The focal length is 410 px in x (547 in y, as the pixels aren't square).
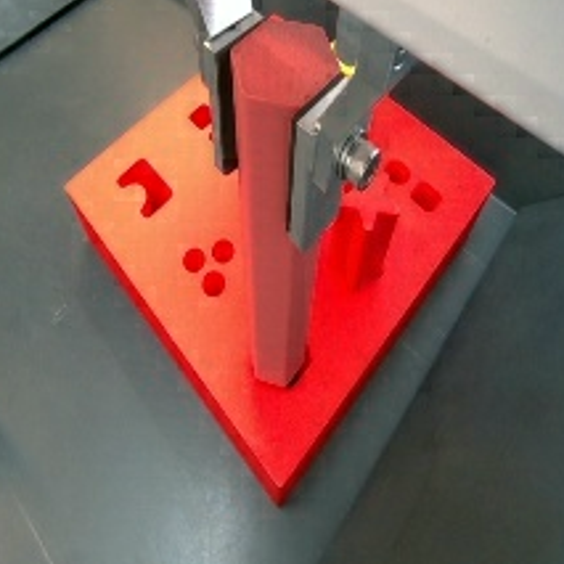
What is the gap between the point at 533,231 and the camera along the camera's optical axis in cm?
32.5

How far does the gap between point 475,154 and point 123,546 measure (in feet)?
1.162

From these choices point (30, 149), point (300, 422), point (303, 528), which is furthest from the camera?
point (30, 149)

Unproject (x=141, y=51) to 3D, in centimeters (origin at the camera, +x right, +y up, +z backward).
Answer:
(-15.5, 19.1, -44.0)

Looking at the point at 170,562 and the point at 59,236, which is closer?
the point at 170,562

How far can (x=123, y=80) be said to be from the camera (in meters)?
0.421

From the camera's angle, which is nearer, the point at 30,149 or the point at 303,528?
the point at 303,528

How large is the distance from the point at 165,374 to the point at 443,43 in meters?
0.265

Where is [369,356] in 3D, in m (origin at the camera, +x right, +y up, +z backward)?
(0.052, -0.033, -0.253)

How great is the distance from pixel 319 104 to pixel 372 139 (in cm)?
22.6

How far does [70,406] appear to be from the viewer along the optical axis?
0.937ft

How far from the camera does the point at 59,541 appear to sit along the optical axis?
25.2 centimetres

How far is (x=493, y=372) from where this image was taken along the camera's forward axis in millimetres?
260

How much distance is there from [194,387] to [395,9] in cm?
25.3

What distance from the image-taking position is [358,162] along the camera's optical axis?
10.6 centimetres

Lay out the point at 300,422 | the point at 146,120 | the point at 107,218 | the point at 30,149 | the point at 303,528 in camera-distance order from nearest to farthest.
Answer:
the point at 300,422 < the point at 303,528 < the point at 107,218 < the point at 146,120 < the point at 30,149

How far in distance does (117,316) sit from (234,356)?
11.8 centimetres

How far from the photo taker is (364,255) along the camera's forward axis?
0.243 metres

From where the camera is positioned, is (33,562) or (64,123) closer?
(33,562)

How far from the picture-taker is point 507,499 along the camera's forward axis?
20.7 cm

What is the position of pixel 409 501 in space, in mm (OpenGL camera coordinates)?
(70, -92, -237)

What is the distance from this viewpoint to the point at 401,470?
25.5cm

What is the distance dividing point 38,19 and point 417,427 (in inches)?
19.86
